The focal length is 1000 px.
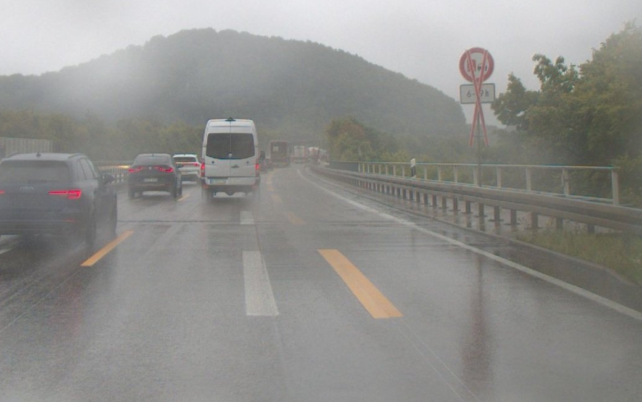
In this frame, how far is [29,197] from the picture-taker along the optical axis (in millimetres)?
14307

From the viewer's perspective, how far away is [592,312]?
21.5 metres

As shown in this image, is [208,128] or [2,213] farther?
[208,128]

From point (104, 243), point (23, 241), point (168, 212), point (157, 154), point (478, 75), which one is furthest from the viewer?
point (168, 212)

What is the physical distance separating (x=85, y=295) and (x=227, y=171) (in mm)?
17543

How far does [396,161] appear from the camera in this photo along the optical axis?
72.3ft

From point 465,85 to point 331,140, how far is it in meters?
3.11

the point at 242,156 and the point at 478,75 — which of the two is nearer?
the point at 478,75

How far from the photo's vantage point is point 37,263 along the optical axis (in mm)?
14337

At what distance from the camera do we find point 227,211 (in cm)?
3195

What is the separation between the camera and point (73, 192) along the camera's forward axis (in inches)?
574

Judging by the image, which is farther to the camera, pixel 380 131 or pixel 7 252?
pixel 380 131

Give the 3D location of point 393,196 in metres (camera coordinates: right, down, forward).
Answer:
(1.57, -0.10, 21.99)

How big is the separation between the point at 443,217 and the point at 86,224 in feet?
31.5

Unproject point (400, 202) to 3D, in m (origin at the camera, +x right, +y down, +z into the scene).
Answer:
(1.72, 0.04, 21.96)

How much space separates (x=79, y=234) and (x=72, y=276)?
58cm

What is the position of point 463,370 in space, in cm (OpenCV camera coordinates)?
(304, 348, 2198)

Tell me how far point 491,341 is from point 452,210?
2.80 meters

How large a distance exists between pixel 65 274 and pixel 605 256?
751 centimetres

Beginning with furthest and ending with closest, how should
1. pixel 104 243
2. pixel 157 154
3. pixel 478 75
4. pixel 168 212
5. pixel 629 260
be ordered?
pixel 168 212
pixel 157 154
pixel 478 75
pixel 104 243
pixel 629 260

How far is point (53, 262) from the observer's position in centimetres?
1326

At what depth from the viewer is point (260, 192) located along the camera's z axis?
32003 mm

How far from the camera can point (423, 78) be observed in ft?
71.8
